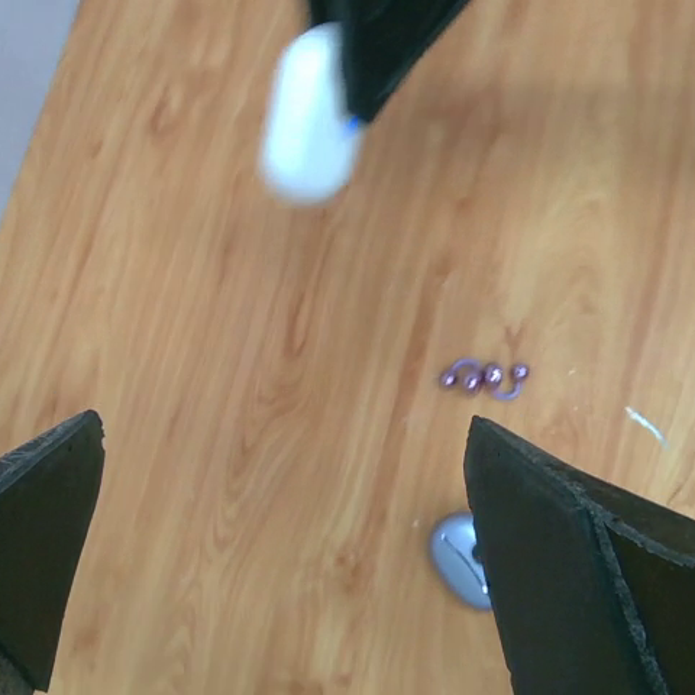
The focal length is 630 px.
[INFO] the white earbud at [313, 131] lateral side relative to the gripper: right
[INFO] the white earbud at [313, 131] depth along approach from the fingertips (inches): 5.3
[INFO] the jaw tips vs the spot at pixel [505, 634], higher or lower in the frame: higher
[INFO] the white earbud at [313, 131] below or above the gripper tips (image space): above
